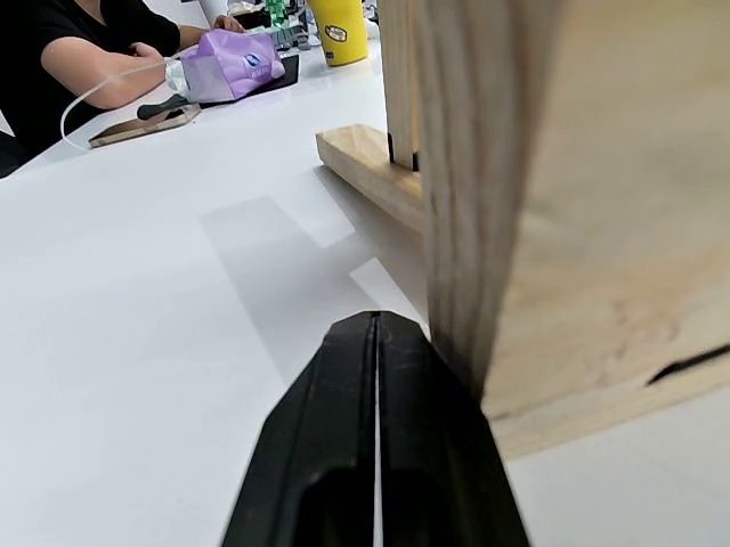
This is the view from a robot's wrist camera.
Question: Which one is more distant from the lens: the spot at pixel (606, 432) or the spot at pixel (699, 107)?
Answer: spot at pixel (606, 432)

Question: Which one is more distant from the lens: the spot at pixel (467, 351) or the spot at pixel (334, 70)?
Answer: spot at pixel (334, 70)

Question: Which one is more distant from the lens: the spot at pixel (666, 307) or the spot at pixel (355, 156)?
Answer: spot at pixel (355, 156)

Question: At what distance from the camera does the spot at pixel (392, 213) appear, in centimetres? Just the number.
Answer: 18.3

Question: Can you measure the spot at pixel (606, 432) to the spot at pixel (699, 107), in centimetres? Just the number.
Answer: 7.3

